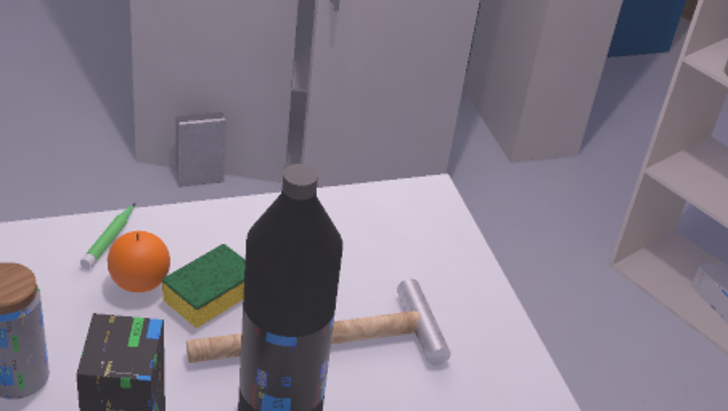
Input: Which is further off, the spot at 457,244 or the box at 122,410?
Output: spot at 457,244
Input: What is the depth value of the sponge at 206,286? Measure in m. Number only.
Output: 1.23
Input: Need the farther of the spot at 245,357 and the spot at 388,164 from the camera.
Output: spot at 388,164
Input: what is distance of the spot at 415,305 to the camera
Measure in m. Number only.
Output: 1.26
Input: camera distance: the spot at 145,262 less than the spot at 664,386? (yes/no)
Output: yes
